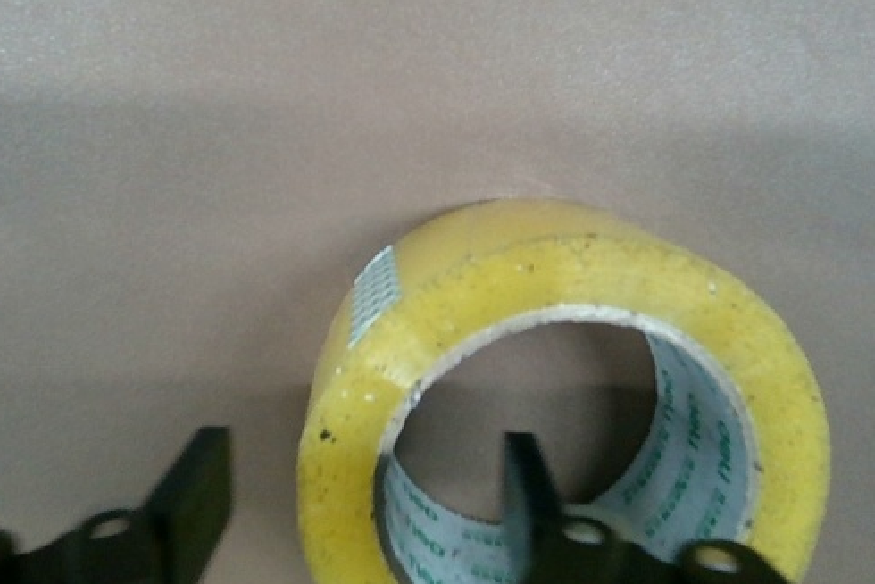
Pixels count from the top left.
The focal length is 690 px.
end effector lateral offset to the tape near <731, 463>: 0.08 m right
